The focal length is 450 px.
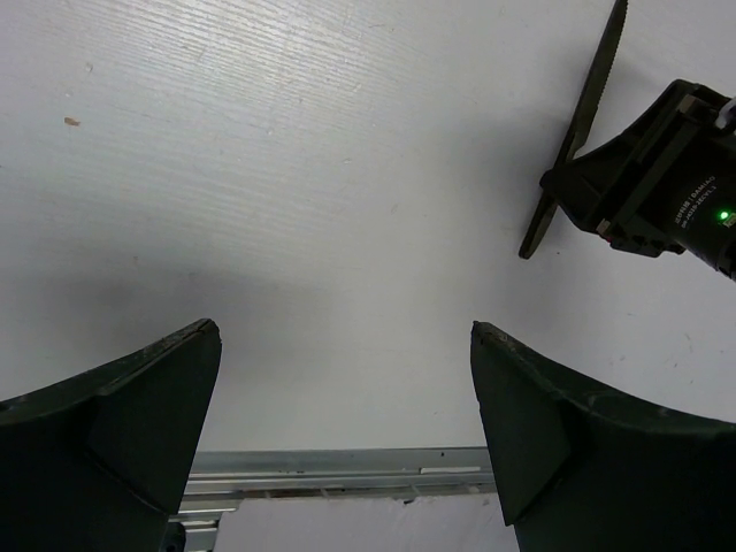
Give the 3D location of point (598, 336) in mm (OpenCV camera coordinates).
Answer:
(240, 56, 449)

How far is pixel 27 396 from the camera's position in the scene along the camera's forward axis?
81 millimetres

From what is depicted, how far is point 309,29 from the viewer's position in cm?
26.4

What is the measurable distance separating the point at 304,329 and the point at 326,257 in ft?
0.181

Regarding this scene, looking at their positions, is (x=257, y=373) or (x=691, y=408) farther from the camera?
(x=691, y=408)

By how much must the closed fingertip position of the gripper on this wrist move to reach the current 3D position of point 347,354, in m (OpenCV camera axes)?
(-0.003, 0.040, 0.196)

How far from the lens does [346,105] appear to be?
0.939 feet

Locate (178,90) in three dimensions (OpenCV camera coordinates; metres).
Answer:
(-0.100, -0.106, 0.249)

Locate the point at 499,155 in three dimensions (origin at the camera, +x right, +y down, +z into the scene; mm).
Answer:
(106, -94, 340)

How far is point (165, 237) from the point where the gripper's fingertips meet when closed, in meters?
0.170

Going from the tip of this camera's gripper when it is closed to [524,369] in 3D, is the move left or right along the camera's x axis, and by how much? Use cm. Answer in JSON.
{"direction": "right", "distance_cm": 4.2}

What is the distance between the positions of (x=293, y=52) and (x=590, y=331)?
370 millimetres

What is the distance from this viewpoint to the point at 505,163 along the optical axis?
0.344 m

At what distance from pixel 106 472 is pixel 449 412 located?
35.6 centimetres

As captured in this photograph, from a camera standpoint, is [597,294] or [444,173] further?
[597,294]

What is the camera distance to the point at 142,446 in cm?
9.8

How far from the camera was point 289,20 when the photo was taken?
258 millimetres

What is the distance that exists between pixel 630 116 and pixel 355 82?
0.811ft

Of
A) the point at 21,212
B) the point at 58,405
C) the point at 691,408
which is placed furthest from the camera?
the point at 691,408

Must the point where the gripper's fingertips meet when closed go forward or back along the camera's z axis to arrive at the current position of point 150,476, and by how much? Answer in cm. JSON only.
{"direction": "back", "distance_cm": 4.8}

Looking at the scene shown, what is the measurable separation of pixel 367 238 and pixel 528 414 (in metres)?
0.233

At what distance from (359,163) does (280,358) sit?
147mm

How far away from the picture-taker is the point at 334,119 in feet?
0.938

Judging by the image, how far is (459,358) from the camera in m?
0.389

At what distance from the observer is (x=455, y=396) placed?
15.86 inches

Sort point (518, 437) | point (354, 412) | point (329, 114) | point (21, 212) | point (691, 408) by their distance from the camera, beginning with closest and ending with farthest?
point (518, 437)
point (21, 212)
point (329, 114)
point (354, 412)
point (691, 408)

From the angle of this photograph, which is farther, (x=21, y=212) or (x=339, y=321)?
(x=339, y=321)
